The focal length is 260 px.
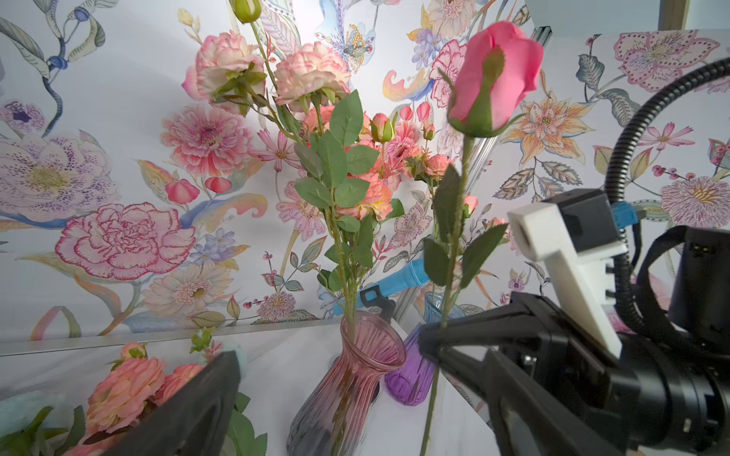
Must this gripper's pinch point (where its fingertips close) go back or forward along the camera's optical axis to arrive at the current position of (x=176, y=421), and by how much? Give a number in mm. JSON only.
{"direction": "back", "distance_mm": 30}

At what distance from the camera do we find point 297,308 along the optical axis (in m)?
0.657

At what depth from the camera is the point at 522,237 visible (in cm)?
16.2

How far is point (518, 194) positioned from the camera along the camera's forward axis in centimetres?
73.0

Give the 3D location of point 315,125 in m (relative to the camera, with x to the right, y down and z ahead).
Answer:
(-0.050, -0.098, 0.276)

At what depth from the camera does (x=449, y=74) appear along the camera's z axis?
0.630m

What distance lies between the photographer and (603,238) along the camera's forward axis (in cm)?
14.5

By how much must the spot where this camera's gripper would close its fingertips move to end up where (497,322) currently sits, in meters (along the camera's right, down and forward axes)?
(0.096, 0.016, 0.086)

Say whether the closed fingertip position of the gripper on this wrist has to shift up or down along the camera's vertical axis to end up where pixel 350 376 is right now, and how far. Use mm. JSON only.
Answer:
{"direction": "down", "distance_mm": 139}

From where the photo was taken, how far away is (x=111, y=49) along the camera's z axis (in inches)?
12.13

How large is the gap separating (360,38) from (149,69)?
1.097 feet

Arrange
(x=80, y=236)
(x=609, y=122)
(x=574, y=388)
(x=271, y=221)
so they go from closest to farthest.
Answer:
(x=574, y=388) < (x=80, y=236) < (x=271, y=221) < (x=609, y=122)

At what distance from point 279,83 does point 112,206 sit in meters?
0.328

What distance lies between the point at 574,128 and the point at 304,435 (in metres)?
0.863

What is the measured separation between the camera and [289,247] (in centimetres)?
56.7

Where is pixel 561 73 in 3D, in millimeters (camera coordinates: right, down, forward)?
(551, -384, 702)

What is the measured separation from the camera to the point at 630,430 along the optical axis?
0.130 meters

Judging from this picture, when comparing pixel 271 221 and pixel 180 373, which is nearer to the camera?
pixel 180 373

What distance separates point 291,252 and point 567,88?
0.826 meters

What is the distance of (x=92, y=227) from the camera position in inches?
14.35

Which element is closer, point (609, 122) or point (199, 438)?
point (199, 438)

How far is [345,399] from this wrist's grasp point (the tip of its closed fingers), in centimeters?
29.9

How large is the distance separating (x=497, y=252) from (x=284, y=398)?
63.9 cm

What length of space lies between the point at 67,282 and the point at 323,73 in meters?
0.471

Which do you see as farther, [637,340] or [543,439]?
[637,340]

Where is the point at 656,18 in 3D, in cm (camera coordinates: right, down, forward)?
(66.0, -42.8, 57.1)

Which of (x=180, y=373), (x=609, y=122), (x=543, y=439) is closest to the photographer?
(x=543, y=439)
